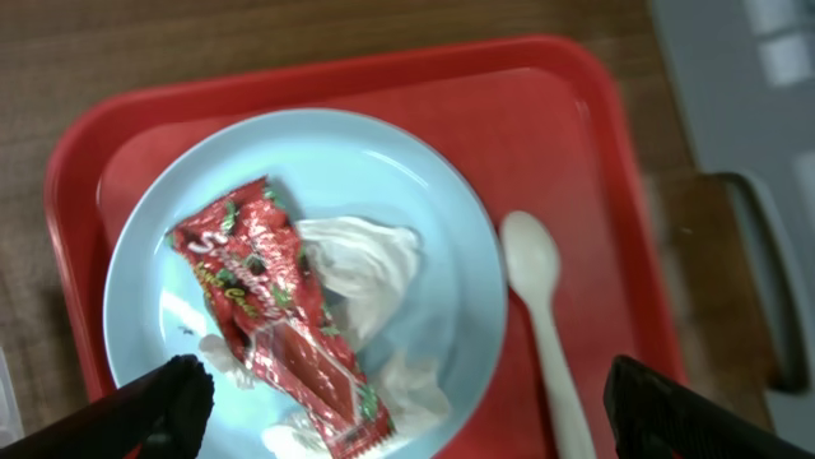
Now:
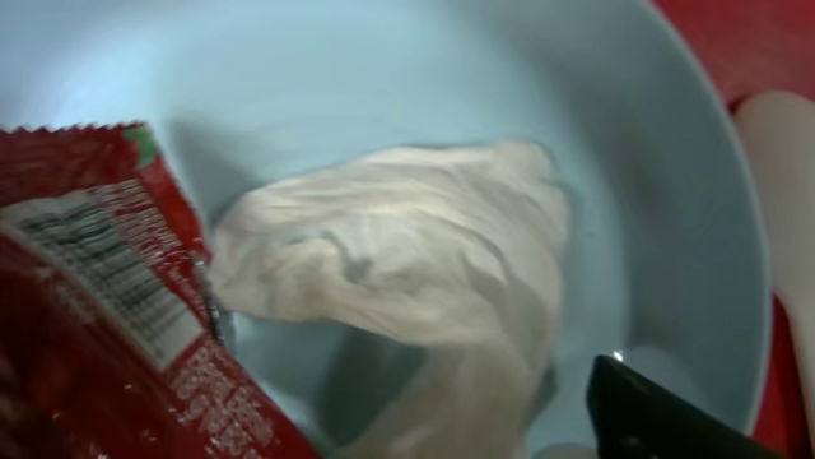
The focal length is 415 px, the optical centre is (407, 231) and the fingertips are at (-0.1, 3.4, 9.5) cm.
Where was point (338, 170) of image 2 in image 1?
[330, 221]
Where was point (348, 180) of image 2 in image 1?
[333, 227]
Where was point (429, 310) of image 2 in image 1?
[355, 285]
